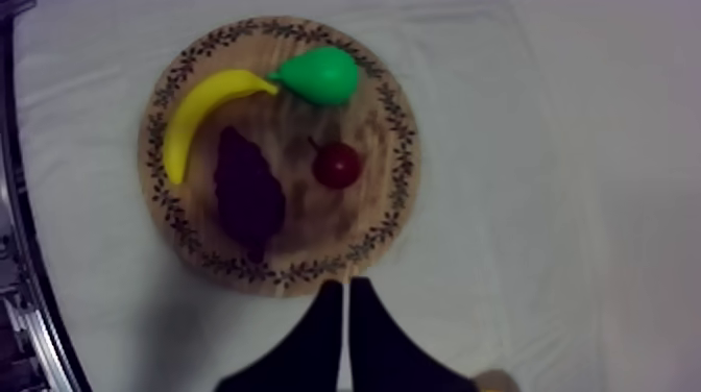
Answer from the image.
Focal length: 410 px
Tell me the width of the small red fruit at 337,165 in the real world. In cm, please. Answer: ~4.8cm.
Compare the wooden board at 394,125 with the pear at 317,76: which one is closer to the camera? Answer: The pear.
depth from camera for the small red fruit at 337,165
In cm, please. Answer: ~39.4cm.
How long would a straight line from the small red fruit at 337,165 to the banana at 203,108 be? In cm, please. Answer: ~14.5cm.
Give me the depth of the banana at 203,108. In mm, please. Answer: ~373mm.
